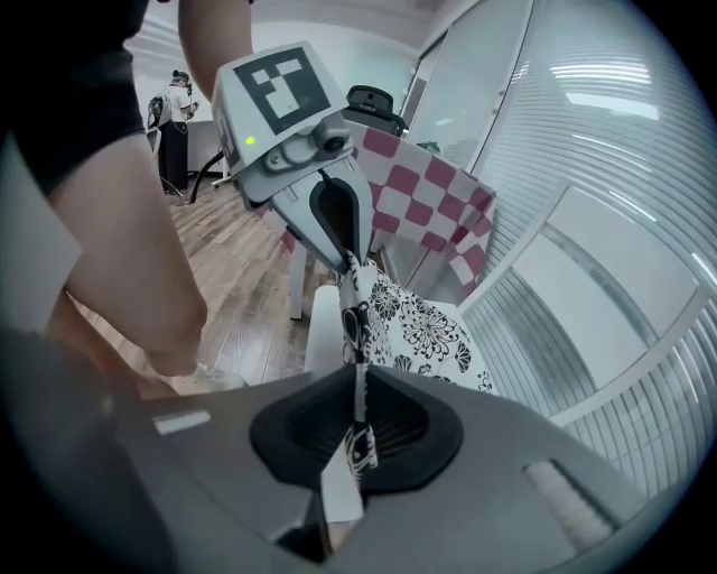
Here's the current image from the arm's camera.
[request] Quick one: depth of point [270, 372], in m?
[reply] 0.561m
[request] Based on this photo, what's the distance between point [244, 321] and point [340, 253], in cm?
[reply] 75.8cm
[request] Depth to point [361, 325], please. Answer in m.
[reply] 0.121m
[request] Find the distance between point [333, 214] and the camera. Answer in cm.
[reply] 17.2cm
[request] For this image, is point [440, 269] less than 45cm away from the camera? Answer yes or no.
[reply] No
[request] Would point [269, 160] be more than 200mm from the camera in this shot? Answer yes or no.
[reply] No
